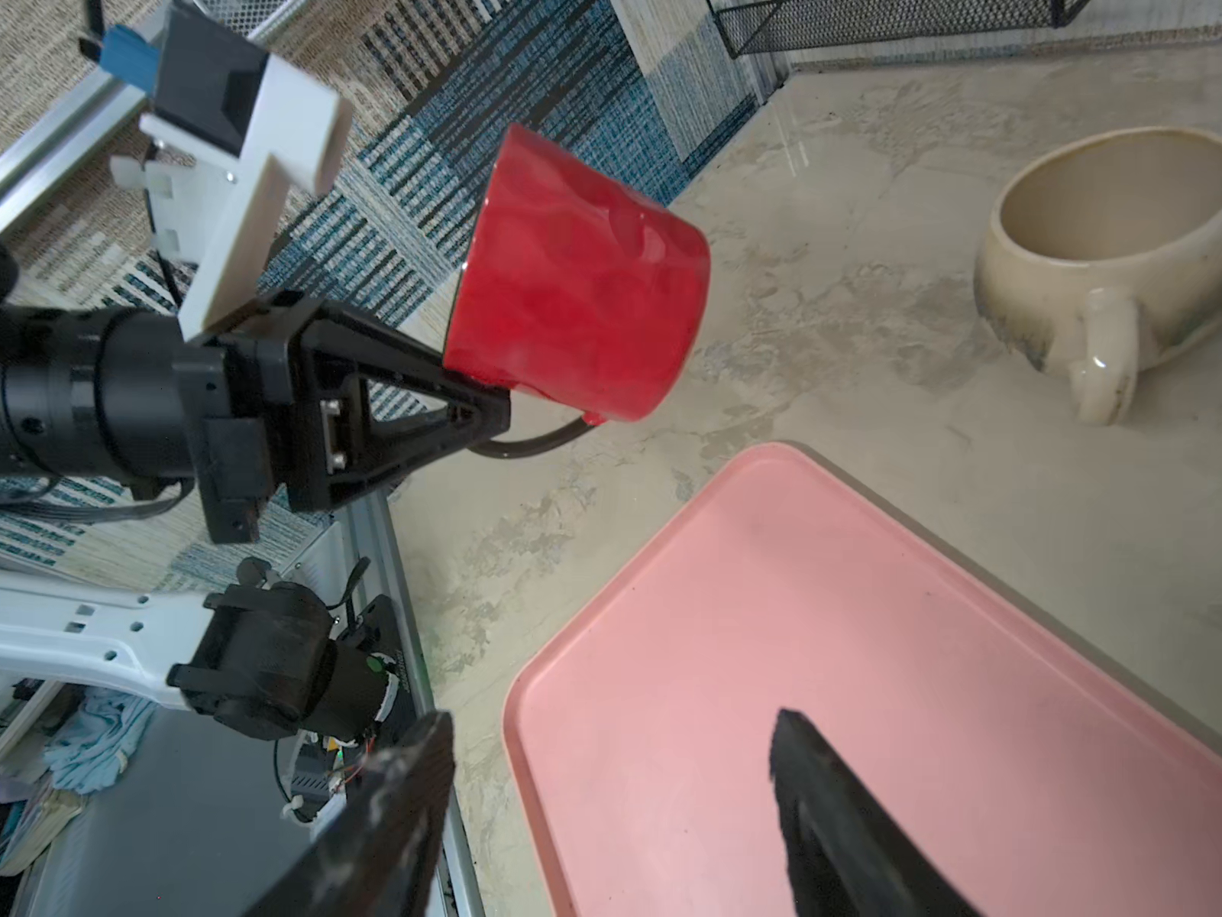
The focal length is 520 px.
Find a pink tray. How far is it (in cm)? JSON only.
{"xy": [1061, 800], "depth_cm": 20.4}
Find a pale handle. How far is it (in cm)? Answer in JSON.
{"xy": [1102, 377], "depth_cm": 21.5}
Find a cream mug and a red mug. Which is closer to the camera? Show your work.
Cream mug: pixel (1127, 291), depth ≈ 21.8 cm
Red mug: pixel (583, 291), depth ≈ 17.5 cm
Depths: 17.5 < 21.8
Closer to the camera: red mug
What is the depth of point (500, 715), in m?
0.35
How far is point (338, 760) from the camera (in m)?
0.43
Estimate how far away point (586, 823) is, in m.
0.30
